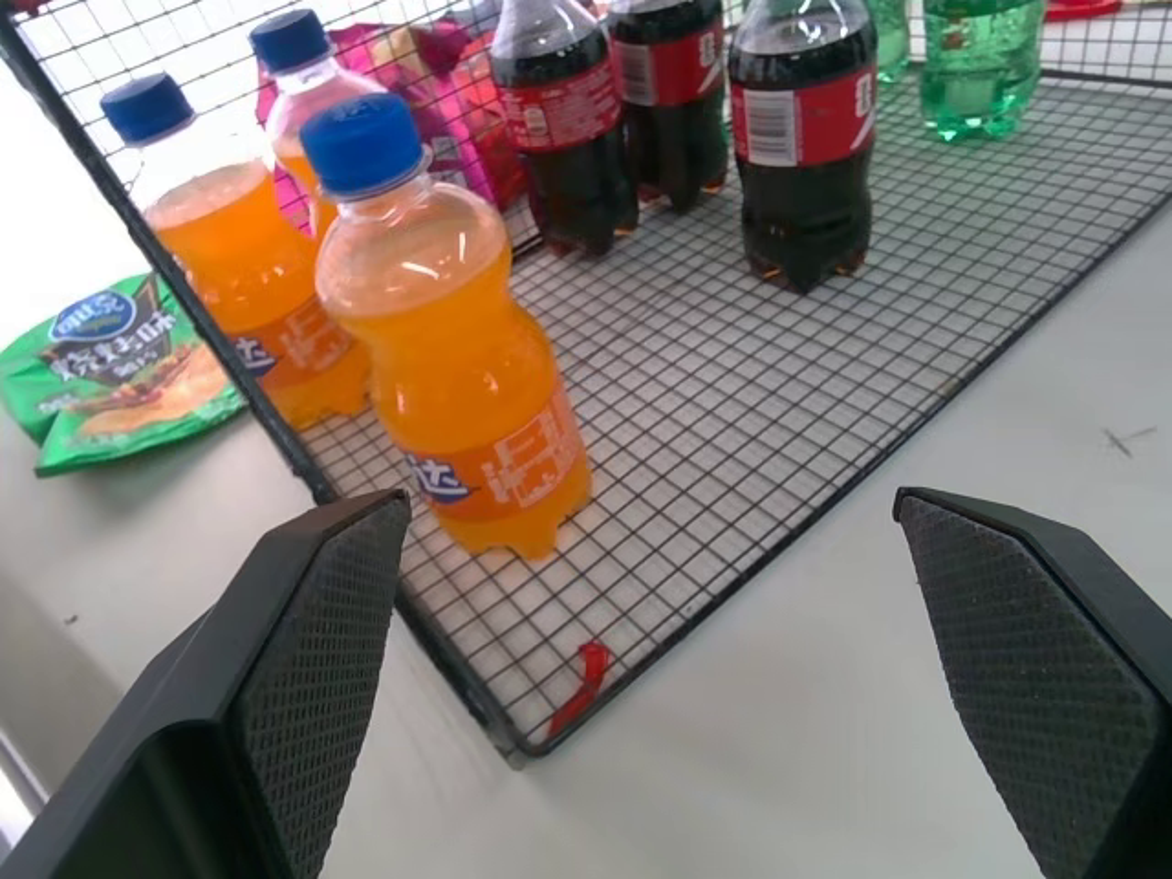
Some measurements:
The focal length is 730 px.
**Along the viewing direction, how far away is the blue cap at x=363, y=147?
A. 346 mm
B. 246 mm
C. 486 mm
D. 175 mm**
D. 175 mm

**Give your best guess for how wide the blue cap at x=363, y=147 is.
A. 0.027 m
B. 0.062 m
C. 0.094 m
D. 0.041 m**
A. 0.027 m

